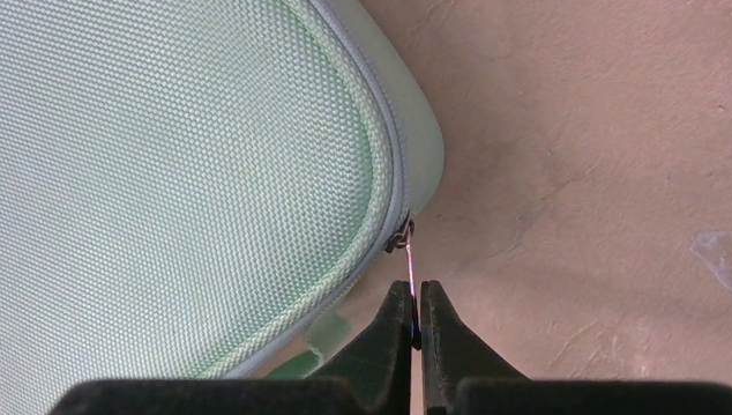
farther of the surface at (476, 342) and the surface at (288, 219): the surface at (288, 219)
depth of the surface at (597, 290): 20 cm
closer to camera (the surface at (117, 125) vs the surface at (606, 245)): the surface at (117, 125)
distance camera to the surface at (304, 297): 14 cm
the surface at (243, 71) distance from viewpoint: 14 cm
